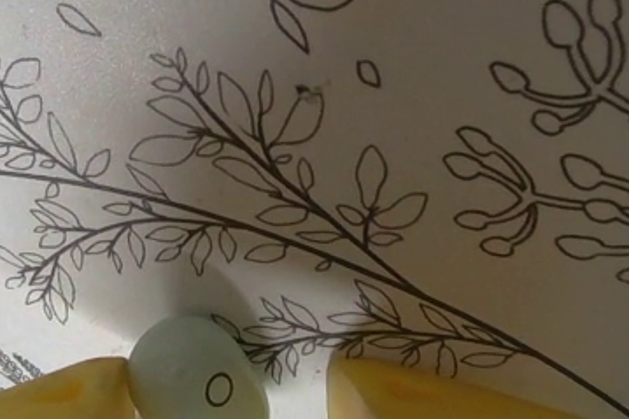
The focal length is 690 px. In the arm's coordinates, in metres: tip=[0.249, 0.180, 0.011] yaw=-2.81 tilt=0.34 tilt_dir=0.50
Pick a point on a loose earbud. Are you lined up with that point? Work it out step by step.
Loose earbud: at (198, 390)
Spot straight below the gripper: (236, 386)
Error right in the picture ≈ -0.004 m
Error up in the picture ≈ 0.004 m
Picture right, in the arm's axes = (cos(yaw), sin(yaw)) = (cos(-2.81), sin(-2.81)) = (-0.946, -0.326)
Picture up, in the arm's axes = (-sin(yaw), cos(yaw)) = (0.326, -0.946)
Move = error right × picture right + error up × picture up = -0.004 × (-0.946, -0.326) + 0.004 × (0.326, -0.946) = (0.005, -0.002) m
Goal = tip + move = (0.249, 0.180) + (0.005, -0.002) = (0.254, 0.178) m
Distance to move = √(0.005² + (-0.002)²) = 0.005 m
Lined up (within 0.02 m)? 0.005 < 0.02, so yes
